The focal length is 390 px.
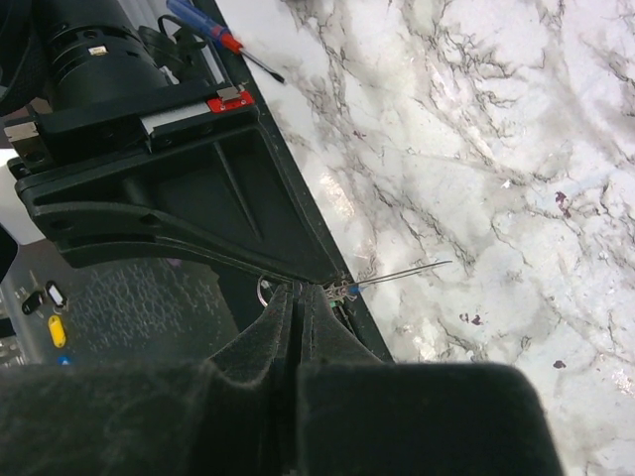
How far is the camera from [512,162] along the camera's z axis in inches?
14.17

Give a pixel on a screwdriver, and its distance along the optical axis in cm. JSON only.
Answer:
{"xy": [220, 37], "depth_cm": 44.9}

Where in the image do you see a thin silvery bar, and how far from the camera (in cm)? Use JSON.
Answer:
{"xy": [402, 273], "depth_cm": 39.9}

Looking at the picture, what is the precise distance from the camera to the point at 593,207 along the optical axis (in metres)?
0.338

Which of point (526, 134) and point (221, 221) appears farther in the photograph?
point (526, 134)

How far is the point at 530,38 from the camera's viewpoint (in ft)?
1.152

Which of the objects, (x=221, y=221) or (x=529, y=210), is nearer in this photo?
(x=221, y=221)

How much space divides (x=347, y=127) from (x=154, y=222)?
0.964 feet

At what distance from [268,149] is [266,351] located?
4.75 inches

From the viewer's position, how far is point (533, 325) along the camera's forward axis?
1.173ft

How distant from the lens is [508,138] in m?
0.360

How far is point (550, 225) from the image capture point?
35.1 centimetres

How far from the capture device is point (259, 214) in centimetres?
17.6

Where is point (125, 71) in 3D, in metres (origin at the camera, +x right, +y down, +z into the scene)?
(-0.088, -0.077, 0.174)

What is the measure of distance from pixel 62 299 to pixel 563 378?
0.643 m

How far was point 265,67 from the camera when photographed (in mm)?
441

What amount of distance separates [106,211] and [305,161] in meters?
0.298

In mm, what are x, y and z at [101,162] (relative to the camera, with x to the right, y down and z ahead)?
(-88, -32, 155)

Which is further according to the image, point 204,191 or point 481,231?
point 481,231
